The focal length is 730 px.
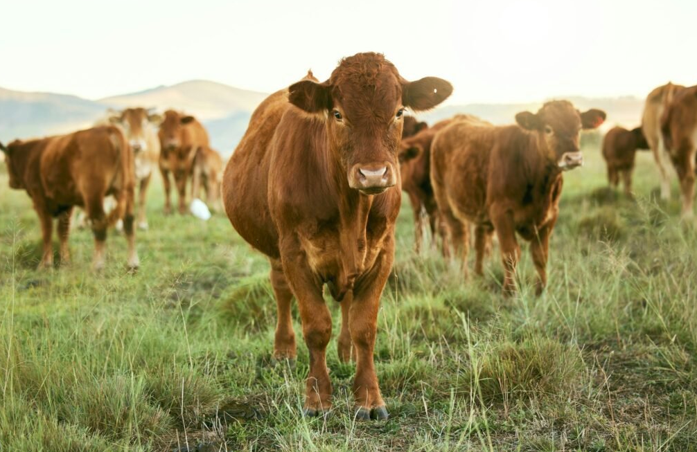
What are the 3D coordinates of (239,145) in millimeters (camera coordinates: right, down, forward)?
(-950, -700, 6316)

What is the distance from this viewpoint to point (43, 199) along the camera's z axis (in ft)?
35.6

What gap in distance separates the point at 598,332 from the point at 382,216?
2482 mm

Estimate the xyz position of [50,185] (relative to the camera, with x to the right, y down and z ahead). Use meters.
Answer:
(-4.29, -0.59, 10.45)

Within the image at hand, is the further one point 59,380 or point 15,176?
point 15,176

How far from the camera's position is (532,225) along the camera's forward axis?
306 inches

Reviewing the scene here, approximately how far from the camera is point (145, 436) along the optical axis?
13.2ft

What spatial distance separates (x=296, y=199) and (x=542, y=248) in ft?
13.0

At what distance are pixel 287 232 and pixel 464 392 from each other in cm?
150

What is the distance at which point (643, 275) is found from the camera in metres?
6.53

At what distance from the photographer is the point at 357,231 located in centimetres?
436

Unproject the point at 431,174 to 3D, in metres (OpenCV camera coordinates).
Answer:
(1.18, -0.74, 10.28)

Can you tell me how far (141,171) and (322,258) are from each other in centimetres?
1169

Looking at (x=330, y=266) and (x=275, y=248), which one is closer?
(x=330, y=266)

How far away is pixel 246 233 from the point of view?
5.71m

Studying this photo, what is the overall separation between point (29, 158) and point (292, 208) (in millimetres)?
8223

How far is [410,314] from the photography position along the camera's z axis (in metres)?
6.45

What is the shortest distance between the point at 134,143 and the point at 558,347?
37.8 ft

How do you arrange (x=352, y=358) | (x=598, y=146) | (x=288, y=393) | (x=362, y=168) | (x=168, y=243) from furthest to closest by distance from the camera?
(x=598, y=146) > (x=168, y=243) > (x=352, y=358) > (x=288, y=393) > (x=362, y=168)

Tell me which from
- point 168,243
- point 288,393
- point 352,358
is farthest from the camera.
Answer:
point 168,243

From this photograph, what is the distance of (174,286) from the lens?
479 cm

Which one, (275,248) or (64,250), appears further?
(64,250)

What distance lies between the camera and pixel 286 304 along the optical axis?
19.0 ft
